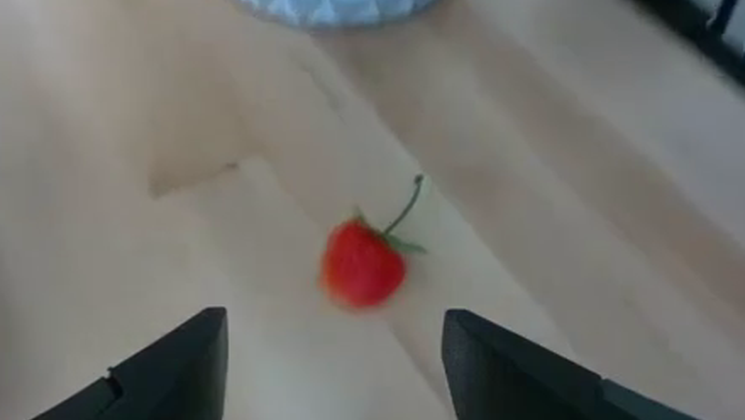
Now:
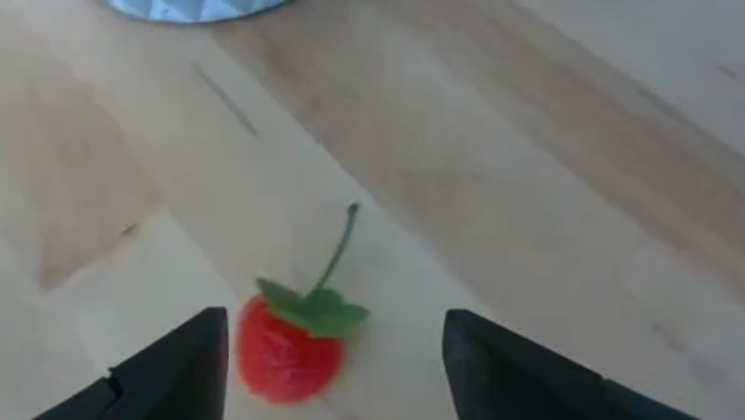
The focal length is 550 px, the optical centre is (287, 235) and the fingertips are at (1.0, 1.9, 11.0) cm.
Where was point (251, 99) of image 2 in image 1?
[340, 90]
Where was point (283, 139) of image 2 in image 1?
[364, 124]
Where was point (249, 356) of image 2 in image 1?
[336, 267]
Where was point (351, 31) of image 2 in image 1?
[421, 59]
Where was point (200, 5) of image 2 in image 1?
[312, 10]
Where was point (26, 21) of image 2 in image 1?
out of view
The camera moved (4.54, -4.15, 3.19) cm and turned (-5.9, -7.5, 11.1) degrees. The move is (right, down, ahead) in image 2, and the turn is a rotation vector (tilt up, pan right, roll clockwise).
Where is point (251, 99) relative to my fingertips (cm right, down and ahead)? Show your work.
Same point in image 1: (340, 90)
Lens distortion: small
With the camera's turn undone = (340, 90) rotated by (5.9, 7.5, -11.1) degrees = (380, 9)
Disparity in x = 380 − 251 = 129 px
Pixels from centre = 380 − 287 = 93 px
Depth = (focal length × move right − pixels from centre × move ahead) / disparity = (550 × 4.54 − 93 × 3.19) / 129 = (2497 − 296.67) / 129 = 2200.33 / 129 = 17.1 cm
Right of the camera = (x − centre x) × depth / focal length = (251 − 287) × 17.1 / 550 = -1.1 cm
Down from the camera = (y − centre y) × depth / focal length = (99 − 235) × 17.1 / 550 = -4.2 cm
From the fingertips = (right, down, depth) − fingertips = (-1.1, -4.2, 17.1) − (1.0, 1.9, 11.0) = (-2.1, -6.1, 6.1) cm
Between the fingers? no
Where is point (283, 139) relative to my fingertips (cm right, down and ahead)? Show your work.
Same point in image 1: (364, 124)
Lens distortion: small
With the camera's turn undone = (364, 124) rotated by (5.9, 7.5, -11.1) degrees = (412, 39)
Disparity in x = 412 − 283 = 129 px
Pixels from centre = 412 − 287 = 125 px
Depth = (focal length × move right − pixels from centre × move ahead) / disparity = (550 × 4.54 − 125 × 3.19) / 129 = (2497 − 398.75) / 129 = 2098.25 / 129 = 16.3 cm
Right of the camera = (x − centre x) × depth / focal length = (283 − 287) × 16.3 / 550 = -0.1 cm
Down from the camera = (y − centre y) × depth / focal length = (139 − 235) × 16.3 / 550 = -2.8 cm
From the fingertips = (right, down, depth) − fingertips = (-0.1, -2.8, 16.3) − (1.0, 1.9, 11.0) = (-1.1, -4.7, 5.3) cm
Between the fingers? no
